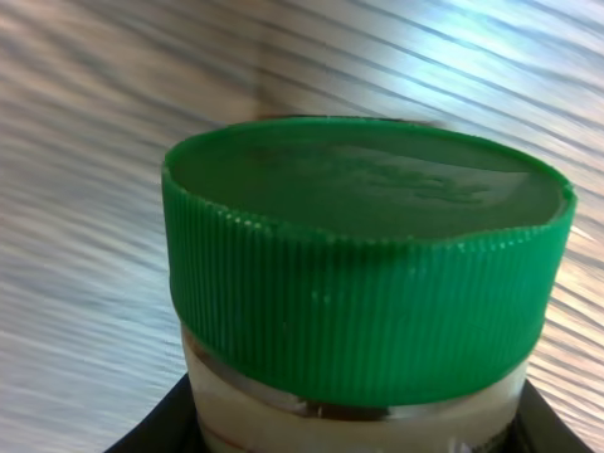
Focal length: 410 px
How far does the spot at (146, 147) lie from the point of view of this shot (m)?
0.105 metres

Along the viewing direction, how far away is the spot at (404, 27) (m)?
0.091 metres

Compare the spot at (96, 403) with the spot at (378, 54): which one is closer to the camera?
The spot at (378, 54)

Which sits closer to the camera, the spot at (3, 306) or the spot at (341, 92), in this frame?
The spot at (341, 92)

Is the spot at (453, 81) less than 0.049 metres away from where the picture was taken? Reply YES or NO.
NO

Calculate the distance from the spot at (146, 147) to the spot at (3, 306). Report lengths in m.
0.069 metres

